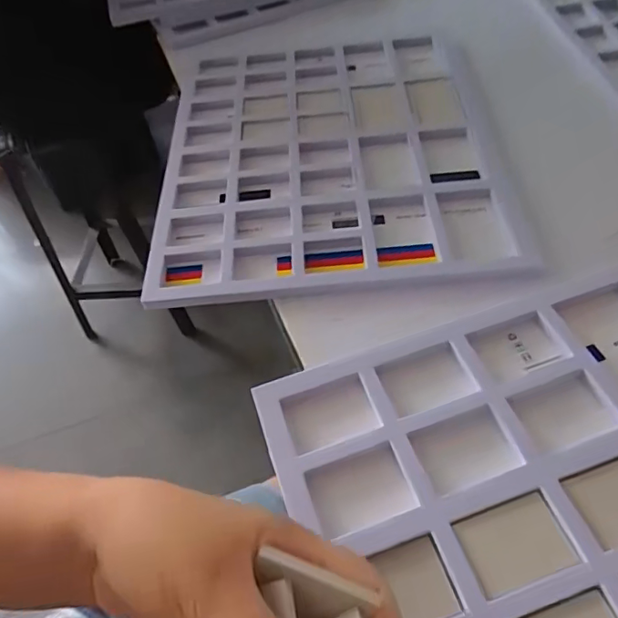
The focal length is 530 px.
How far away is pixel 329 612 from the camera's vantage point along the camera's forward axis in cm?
21.0

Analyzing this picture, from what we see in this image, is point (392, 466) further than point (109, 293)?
No

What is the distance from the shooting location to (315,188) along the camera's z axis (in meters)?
0.540

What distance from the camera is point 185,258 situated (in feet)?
1.618

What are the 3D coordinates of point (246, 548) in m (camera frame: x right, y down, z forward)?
(-0.024, 0.093, 0.204)

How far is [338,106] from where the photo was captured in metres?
0.612

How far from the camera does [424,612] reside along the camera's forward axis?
0.260 meters

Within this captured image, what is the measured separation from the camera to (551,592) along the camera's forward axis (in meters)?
0.256

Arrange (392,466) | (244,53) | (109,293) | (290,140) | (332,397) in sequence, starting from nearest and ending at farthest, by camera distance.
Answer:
1. (392,466)
2. (332,397)
3. (290,140)
4. (244,53)
5. (109,293)

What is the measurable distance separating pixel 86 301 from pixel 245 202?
3.150 feet

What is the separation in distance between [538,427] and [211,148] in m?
0.456

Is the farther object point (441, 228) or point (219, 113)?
point (219, 113)

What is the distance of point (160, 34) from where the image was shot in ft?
2.520

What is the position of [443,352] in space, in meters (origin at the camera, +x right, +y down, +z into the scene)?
(0.089, 0.029, 0.348)

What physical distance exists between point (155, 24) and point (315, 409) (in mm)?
687

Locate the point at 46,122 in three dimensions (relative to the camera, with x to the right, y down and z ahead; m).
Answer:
(-0.576, -0.410, 1.157)

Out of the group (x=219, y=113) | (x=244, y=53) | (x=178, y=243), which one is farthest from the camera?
(x=244, y=53)

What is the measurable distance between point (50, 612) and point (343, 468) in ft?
0.697

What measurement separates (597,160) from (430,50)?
10.26 inches

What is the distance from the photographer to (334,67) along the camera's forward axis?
0.687 metres

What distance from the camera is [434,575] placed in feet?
0.880

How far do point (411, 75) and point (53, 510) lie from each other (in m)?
0.610
